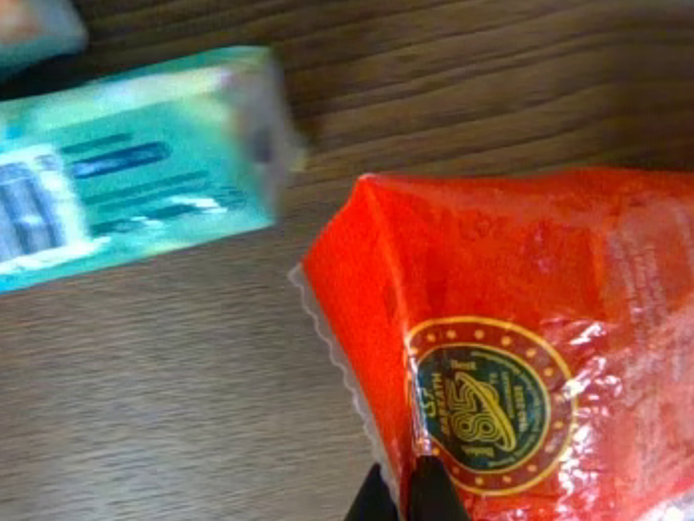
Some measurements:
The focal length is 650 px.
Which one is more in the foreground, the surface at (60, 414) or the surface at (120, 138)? surface at (120, 138)
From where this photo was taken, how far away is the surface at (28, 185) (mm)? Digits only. 104
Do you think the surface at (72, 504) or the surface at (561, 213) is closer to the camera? surface at (561, 213)
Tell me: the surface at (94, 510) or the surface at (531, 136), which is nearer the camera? surface at (531, 136)
